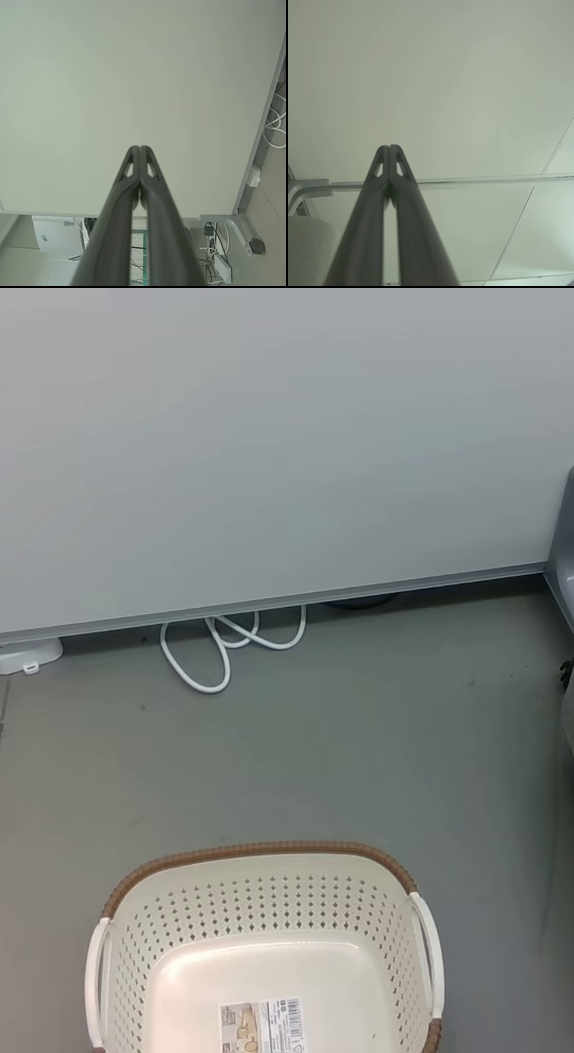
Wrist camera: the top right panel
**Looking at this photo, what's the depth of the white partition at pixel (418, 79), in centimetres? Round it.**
About 64 cm.

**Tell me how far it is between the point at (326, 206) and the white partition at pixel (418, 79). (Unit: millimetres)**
About 821 mm.

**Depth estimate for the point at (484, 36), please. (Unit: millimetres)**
About 603 mm.

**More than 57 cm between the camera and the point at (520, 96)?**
Yes.

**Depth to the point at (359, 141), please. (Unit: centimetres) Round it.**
About 75 cm.

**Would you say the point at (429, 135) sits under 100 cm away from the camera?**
Yes.

